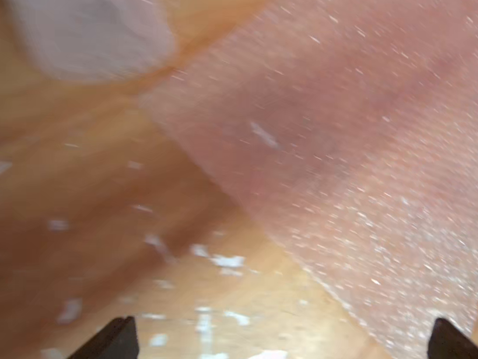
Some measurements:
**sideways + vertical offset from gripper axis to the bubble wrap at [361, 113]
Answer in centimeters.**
right: 7.2, then up: 0.9

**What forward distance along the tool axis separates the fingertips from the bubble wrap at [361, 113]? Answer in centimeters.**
19.6

